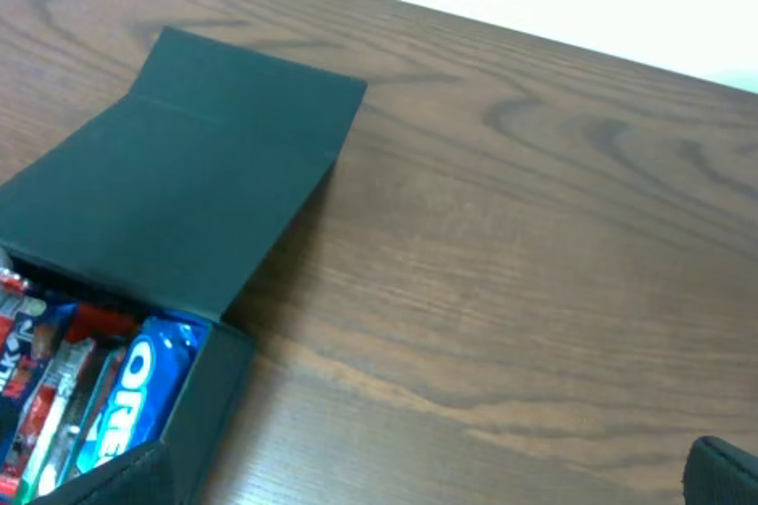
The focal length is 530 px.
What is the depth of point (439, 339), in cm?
40.2
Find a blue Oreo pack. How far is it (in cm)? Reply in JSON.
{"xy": [166, 341], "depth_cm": 32.8}
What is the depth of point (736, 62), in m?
0.445
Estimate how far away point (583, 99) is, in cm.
45.4
